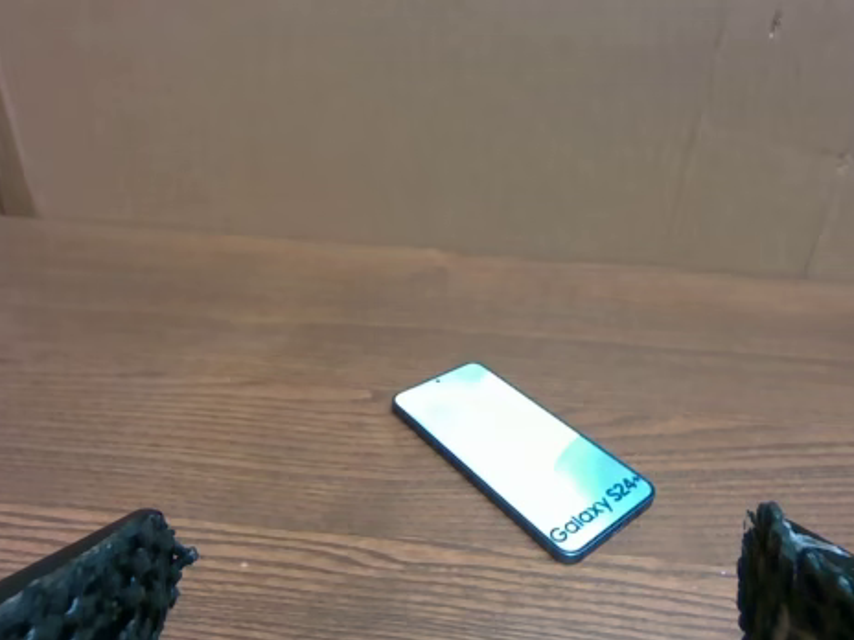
The along-axis distance from the fingertips to the phone at (553, 479) works out to 192 mm.
Aligning the TCP with the phone at (553, 479) requires a shift to the right.
